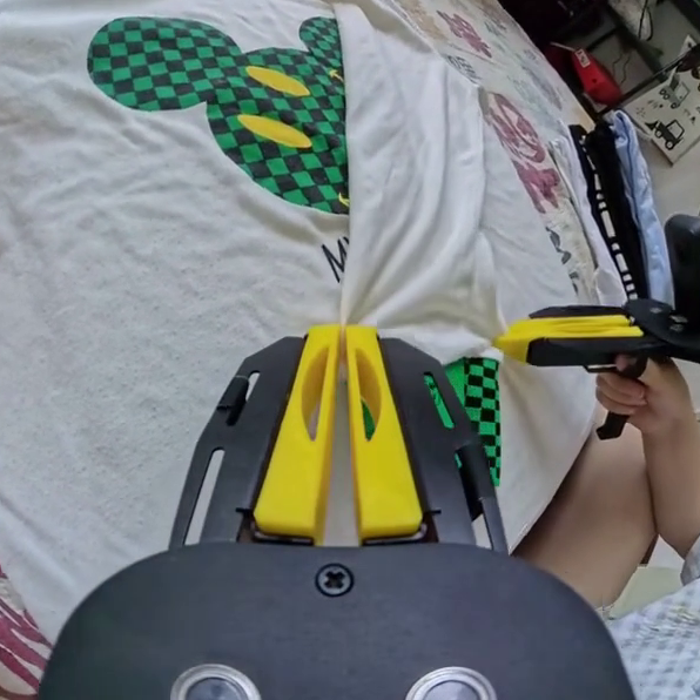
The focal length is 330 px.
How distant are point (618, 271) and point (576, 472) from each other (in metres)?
0.392

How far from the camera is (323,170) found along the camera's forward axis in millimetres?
241

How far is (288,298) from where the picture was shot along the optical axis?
0.704 ft

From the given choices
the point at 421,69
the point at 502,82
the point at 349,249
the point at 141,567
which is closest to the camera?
the point at 141,567

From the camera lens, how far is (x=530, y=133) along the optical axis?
507 mm

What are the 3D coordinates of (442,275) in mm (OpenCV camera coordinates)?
(76, -60, 260)

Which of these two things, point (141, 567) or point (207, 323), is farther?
point (207, 323)

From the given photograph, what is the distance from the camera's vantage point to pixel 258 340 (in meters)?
0.202

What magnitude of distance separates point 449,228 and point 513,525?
0.987ft

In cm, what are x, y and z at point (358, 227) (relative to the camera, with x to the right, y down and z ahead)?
(0.7, -9.0, 23.3)

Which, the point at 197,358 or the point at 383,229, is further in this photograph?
the point at 383,229

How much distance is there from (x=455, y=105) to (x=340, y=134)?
0.203 metres

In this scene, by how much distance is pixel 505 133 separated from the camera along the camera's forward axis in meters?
0.460

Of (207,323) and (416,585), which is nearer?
(416,585)

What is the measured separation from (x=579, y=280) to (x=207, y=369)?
57.7cm

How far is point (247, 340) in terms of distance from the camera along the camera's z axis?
19.8 cm

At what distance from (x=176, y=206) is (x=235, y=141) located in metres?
0.073

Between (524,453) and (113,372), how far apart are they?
363mm

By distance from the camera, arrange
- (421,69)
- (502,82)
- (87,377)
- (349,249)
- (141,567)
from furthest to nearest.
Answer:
(502,82), (421,69), (349,249), (87,377), (141,567)

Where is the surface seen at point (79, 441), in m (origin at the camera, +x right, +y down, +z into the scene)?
(-0.152, 0.055, 0.146)

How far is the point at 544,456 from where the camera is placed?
12.97 inches

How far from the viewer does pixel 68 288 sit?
150 mm

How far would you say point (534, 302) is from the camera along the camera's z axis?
0.357m
